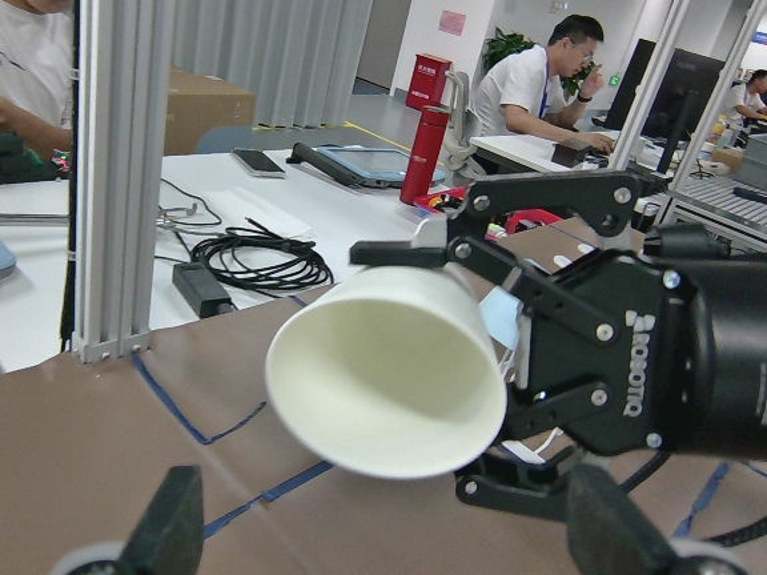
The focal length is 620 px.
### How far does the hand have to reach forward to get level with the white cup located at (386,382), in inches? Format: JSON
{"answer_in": 3.7}

